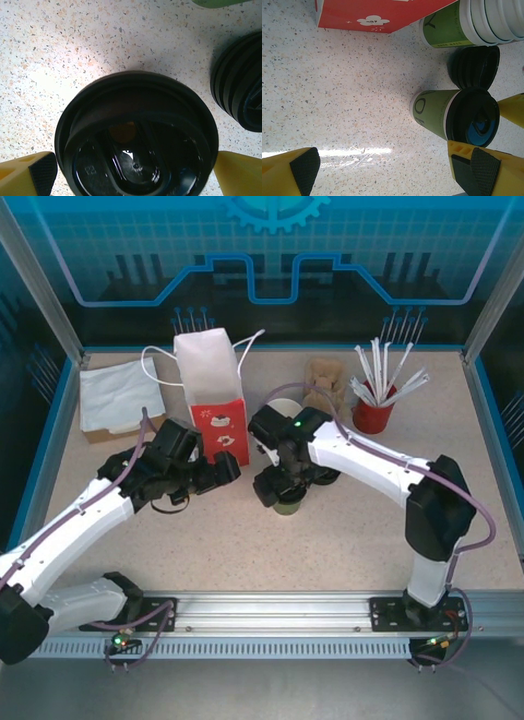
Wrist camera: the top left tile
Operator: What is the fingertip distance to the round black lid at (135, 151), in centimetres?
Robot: 2.1cm
